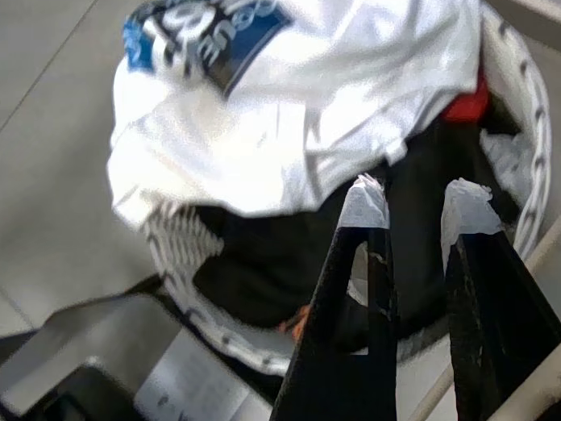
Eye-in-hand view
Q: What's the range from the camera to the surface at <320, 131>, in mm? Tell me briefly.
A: The camera is separated from the surface at <320, 131> by 409 mm.
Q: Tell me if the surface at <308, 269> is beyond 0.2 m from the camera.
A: Yes
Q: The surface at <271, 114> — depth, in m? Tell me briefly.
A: The camera sees the surface at <271, 114> at a depth of 0.391 m.
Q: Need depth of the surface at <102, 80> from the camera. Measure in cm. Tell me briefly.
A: The surface at <102, 80> is at a depth of 104.9 cm.
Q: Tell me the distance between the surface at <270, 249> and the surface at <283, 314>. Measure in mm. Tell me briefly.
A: The distance separating the surface at <270, 249> and the surface at <283, 314> is roughly 61 mm.
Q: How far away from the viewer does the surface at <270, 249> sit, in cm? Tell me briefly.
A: Relative to the camera, the surface at <270, 249> sits at a depth of 49.3 cm.
